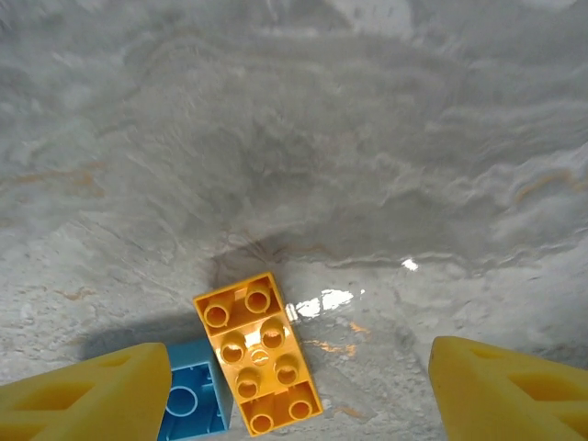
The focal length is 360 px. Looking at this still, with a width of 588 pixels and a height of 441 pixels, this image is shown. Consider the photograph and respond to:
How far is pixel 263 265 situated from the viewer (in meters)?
0.15

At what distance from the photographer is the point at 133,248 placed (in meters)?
0.15

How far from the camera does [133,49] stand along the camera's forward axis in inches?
5.42

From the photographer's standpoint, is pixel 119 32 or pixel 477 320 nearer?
pixel 119 32

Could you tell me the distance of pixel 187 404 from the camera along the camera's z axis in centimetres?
13.8

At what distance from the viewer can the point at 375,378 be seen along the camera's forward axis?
0.16m

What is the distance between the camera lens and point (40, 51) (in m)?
0.14

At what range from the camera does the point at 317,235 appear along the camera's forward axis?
0.501 ft

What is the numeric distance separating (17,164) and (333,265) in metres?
0.14

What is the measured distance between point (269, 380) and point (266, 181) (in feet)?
0.26

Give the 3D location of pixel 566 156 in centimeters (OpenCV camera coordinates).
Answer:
(11.7, -2.8, 15.3)

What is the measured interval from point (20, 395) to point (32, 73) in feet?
0.41

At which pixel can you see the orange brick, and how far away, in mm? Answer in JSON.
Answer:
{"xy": [258, 354], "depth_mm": 138}

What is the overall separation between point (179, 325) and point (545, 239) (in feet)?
0.54

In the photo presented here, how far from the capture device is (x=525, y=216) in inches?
6.14

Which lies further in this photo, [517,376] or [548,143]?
[548,143]

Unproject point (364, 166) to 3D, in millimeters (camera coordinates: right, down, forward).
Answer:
(29, -23, 149)

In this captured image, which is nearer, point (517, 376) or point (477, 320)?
point (517, 376)
